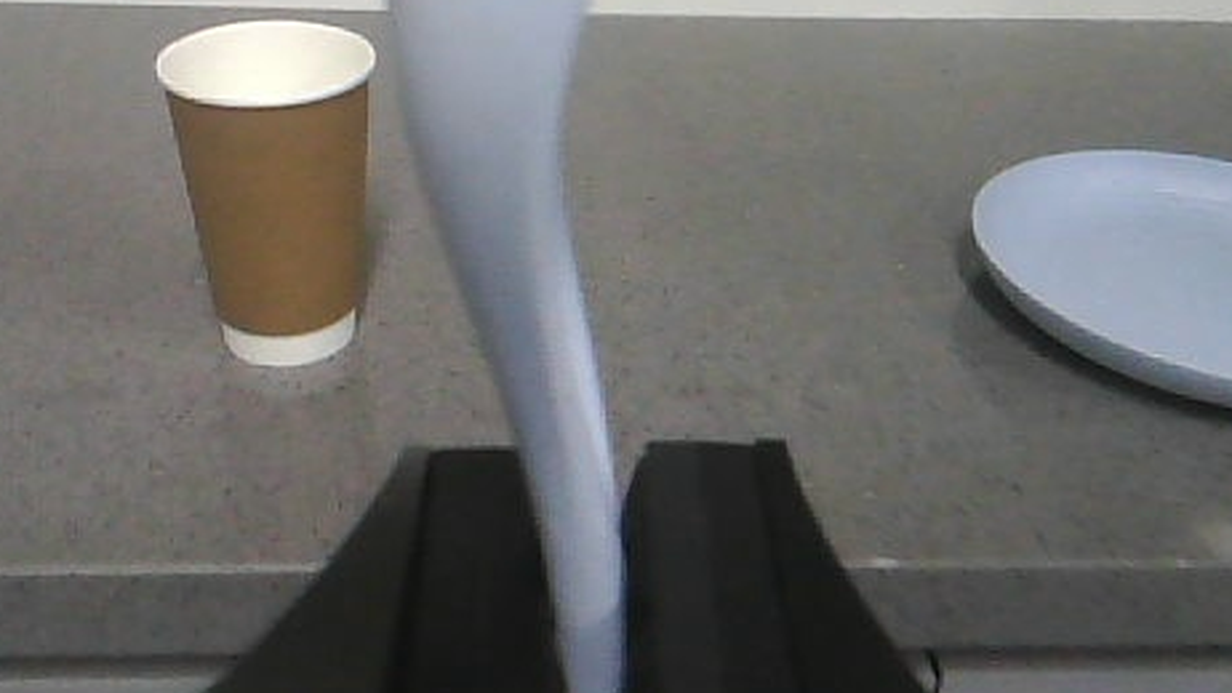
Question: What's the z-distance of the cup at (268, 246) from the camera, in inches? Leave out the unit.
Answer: 21.0

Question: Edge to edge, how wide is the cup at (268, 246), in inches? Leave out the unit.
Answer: 2.7

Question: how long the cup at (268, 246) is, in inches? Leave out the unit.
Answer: 5.8

